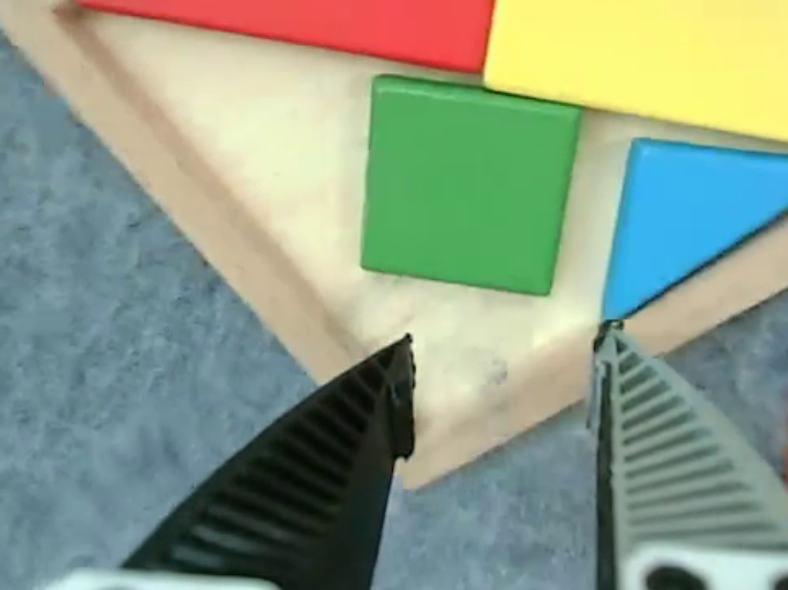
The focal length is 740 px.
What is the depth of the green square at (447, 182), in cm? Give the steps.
Actual span ≈ 3.5 cm
Endpoints: (366, 170), (564, 200)
Span in pixels = sqrt((564 - 366)^2 + (200 - 170)^2) = 200 px
Depth = focal length * actual span / span in pixels = 740 * 3.5 / 200 = 12.9 cm
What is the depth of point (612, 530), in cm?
8.4
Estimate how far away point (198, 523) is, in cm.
8.6
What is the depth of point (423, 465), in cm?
15.5
